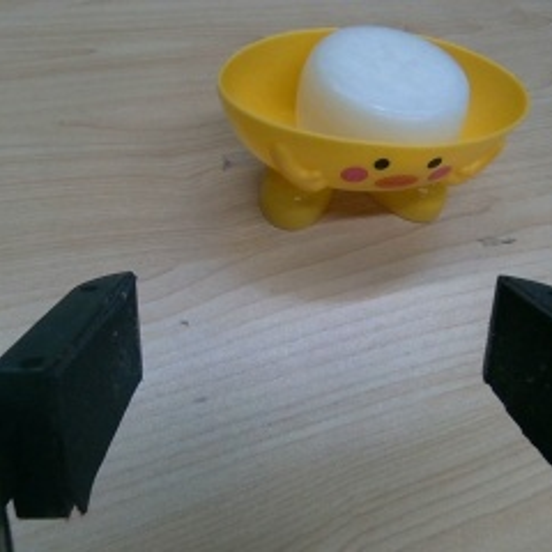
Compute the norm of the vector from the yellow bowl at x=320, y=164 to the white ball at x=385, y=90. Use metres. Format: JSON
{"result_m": 0.035}
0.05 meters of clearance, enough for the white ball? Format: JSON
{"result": false}
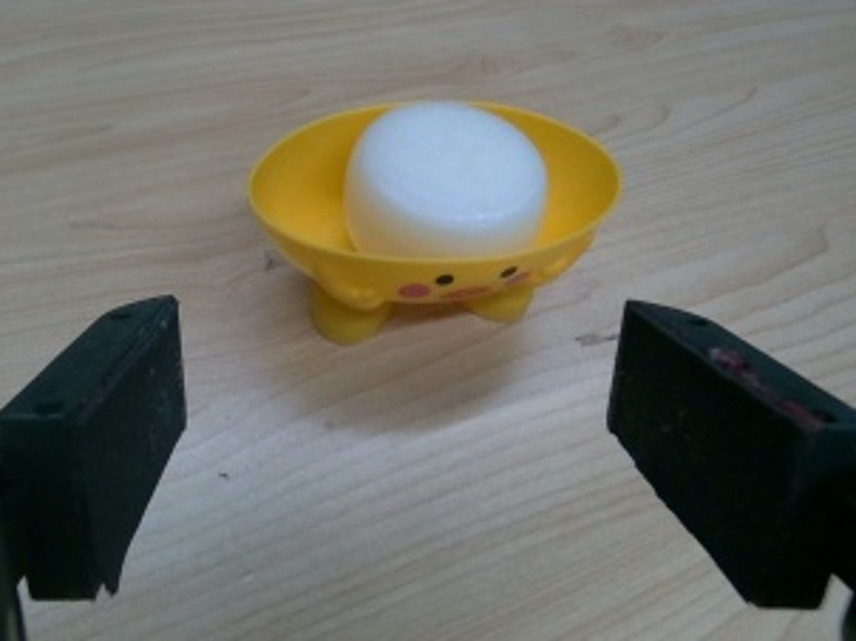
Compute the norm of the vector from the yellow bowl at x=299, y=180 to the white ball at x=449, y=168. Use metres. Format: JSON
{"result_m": 0.053}
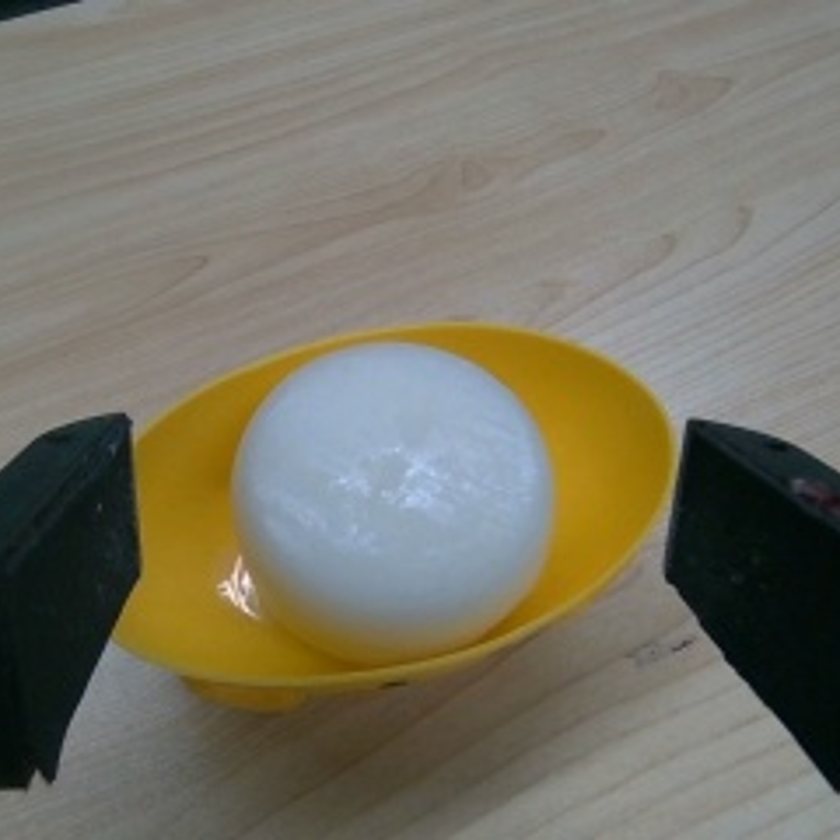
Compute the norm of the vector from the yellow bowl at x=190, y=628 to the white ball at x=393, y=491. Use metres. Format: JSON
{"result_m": 0.052}
